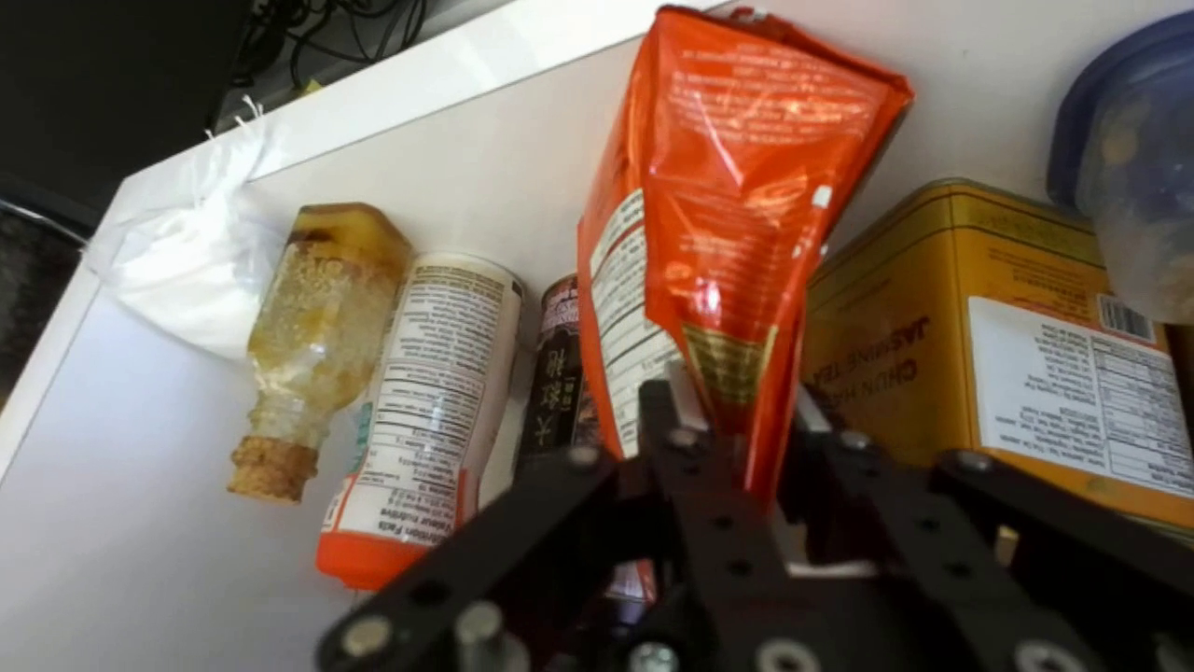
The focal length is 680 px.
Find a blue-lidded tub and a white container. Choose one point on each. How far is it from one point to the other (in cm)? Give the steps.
Blue-lidded tub: pixel (1139, 188), depth ≈ 16.2 cm
White container: pixel (430, 391), depth ≈ 27.3 cm
Offset across the image ≈ 20.3 cm
Depth offset = 27.3 - 16.2 = 11.1 cm
Straight-line distance = √(offset across the image² + depth offset²) = √(20.3² + 11.1²) = 23.1 cm
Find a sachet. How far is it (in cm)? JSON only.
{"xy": [746, 188], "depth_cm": 15.8}
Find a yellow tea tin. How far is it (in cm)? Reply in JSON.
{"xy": [896, 308], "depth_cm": 21.4}
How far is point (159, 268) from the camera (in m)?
0.293
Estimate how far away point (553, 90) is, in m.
0.204
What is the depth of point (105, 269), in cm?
31.3
